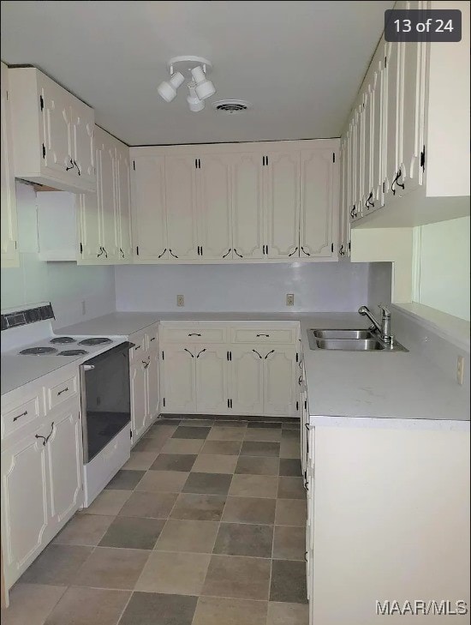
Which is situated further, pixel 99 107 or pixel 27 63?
pixel 99 107

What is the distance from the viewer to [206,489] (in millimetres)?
2902

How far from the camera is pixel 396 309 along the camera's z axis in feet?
9.30

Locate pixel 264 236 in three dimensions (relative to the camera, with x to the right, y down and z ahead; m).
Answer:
(0.24, -0.63, 3.98)

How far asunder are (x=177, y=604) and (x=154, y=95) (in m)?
2.52

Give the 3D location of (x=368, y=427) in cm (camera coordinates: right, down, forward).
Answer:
(43, 37, 156)

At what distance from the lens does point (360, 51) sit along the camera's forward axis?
2141 millimetres

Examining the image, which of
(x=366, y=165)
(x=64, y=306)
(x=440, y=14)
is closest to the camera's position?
(x=440, y=14)

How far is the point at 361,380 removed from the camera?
6.57 feet

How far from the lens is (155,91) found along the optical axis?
262 centimetres

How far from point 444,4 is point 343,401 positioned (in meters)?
1.23

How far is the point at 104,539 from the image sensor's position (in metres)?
2.40

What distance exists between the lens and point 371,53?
2172mm

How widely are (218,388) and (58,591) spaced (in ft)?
7.07

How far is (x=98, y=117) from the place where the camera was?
3.12m

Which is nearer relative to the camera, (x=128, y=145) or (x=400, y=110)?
(x=400, y=110)

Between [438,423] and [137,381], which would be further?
[137,381]

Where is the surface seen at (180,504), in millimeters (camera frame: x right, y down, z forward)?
(-316, 1096, 2738)

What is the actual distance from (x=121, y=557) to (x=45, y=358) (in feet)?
3.36

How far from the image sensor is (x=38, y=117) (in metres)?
2.34

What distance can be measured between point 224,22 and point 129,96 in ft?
3.45

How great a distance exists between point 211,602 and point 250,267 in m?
2.92

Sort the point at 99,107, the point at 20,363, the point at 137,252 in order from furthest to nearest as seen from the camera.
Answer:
1. the point at 137,252
2. the point at 99,107
3. the point at 20,363
